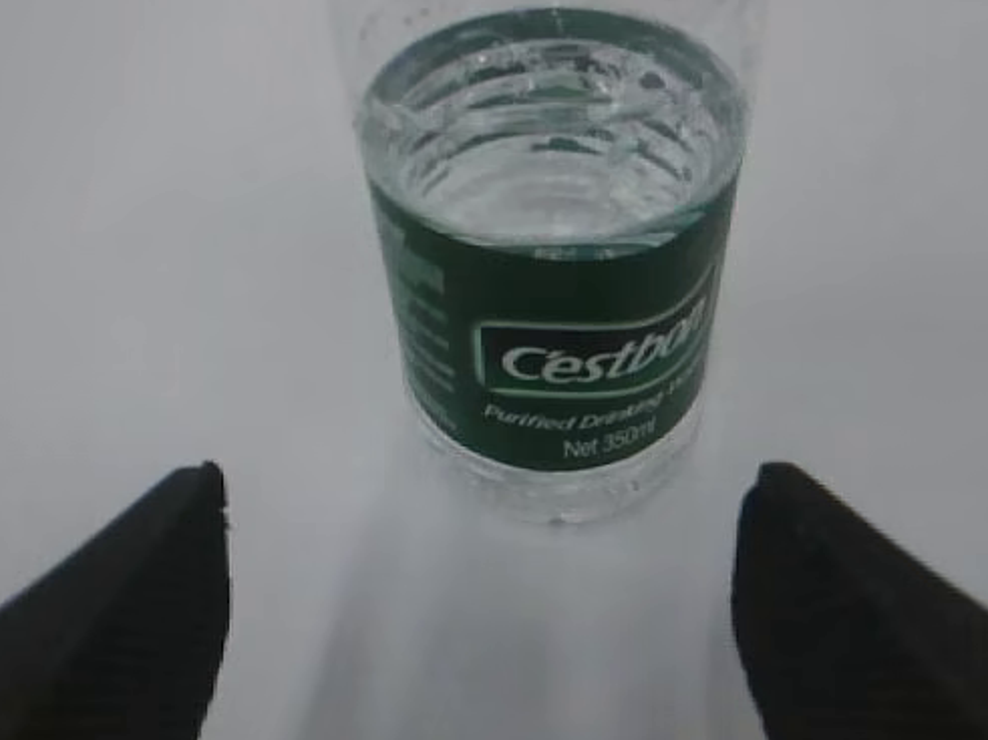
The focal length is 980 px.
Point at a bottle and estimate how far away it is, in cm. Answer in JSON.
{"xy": [477, 73], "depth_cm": 12.4}
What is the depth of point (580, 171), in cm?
12.9
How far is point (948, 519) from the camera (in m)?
0.186
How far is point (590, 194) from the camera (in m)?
0.130
